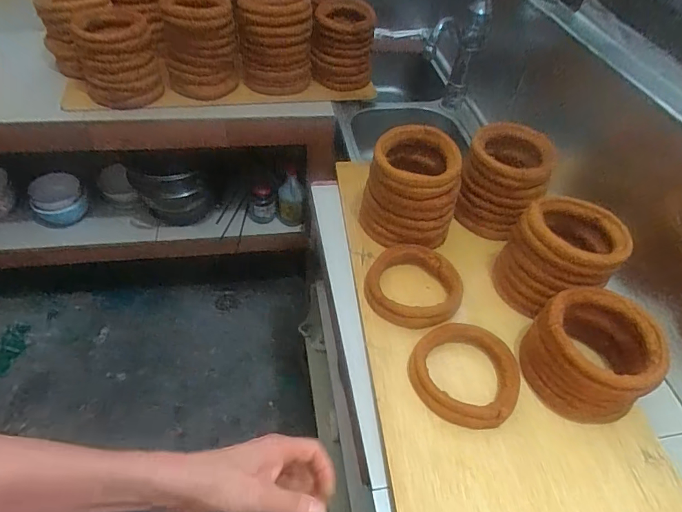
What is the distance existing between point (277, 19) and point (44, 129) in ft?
2.330

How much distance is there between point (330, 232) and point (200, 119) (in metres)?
0.494

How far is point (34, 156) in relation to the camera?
4.060 feet

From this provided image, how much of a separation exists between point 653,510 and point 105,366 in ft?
5.073

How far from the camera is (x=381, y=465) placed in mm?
584

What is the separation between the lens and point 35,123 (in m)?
1.193

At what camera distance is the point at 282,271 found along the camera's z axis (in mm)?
1631

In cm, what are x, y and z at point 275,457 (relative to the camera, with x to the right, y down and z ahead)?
(-5.5, 17.0, 36.5)

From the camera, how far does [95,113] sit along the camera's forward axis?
1.140m

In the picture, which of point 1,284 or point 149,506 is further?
point 1,284

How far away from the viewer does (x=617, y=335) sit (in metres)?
0.668

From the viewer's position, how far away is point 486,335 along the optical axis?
0.680 m

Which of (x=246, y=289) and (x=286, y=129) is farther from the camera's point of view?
(x=246, y=289)

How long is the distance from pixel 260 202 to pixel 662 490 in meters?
1.170

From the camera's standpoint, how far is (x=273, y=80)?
1326mm

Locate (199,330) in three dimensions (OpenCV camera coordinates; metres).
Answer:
(-0.525, 0.276, 1.610)

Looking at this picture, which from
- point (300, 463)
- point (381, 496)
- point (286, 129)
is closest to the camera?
point (300, 463)

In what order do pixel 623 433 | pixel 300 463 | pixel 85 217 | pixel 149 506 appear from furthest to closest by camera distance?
pixel 85 217 → pixel 623 433 → pixel 300 463 → pixel 149 506

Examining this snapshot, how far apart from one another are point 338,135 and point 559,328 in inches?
33.49

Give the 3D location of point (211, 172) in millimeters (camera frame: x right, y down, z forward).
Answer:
(-395, -253, 1317)

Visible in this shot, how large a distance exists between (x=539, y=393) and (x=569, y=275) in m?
0.192

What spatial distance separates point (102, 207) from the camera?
53.85 inches

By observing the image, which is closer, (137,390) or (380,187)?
(380,187)
